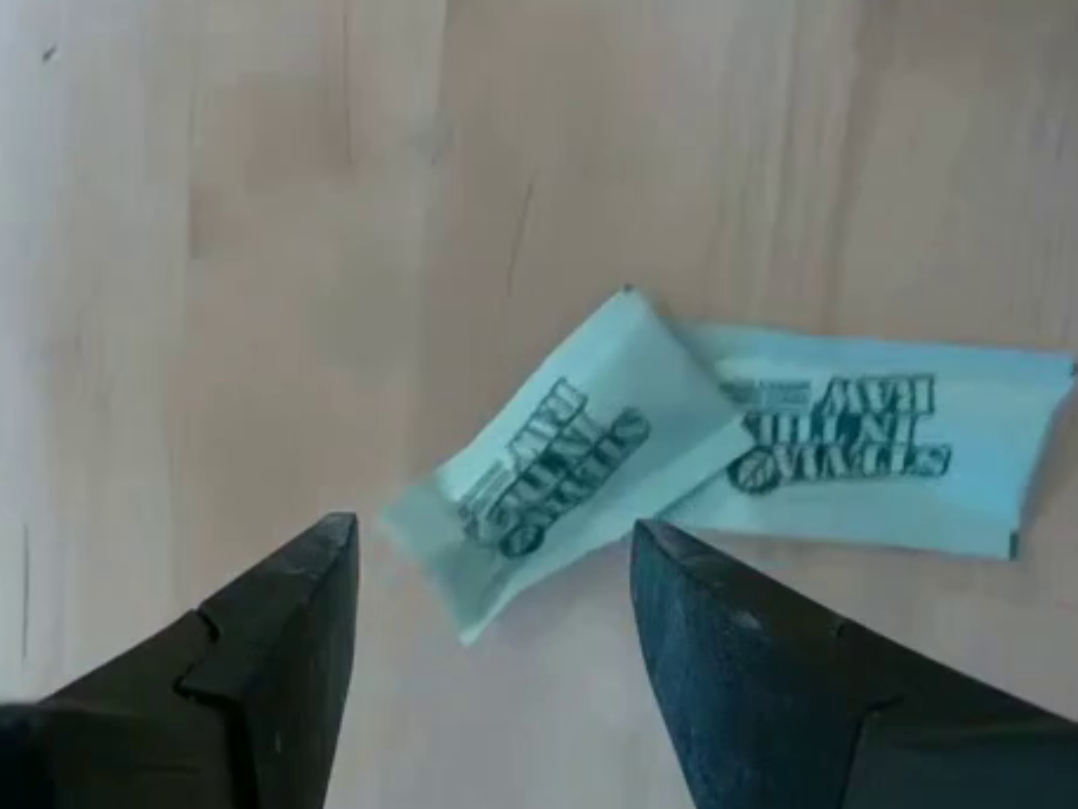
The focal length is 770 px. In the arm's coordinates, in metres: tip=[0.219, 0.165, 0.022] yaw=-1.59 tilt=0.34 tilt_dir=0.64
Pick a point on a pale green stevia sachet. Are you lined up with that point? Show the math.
Pale green stevia sachet: at (616, 430)
Where the gripper would land: (524, 525)
Offset right in the image ≈ 0.016 m
Offset up in the image ≈ 0.017 m
Image right, in the arm's axes = (cos(yaw), sin(yaw)) = (cos(-1.59), sin(-1.59)) = (-0.019, -1.000)
Image up, in the arm's axes = (-sin(yaw), cos(yaw)) = (1.000, -0.019)
Move = offset right × image right + offset up × image up = 0.016 × (-0.019, -1.000) + 0.017 × (1.000, -0.019) = (0.017, -0.016) m
Target = tip + move = (0.219, 0.165) + (0.017, -0.016) = (0.236, 0.149) m
Distance to move = √(0.017² + (-0.016)²) = 0.023 m
Lined up (within 0.02 m)? 0.023 ≥ 0.02, so no
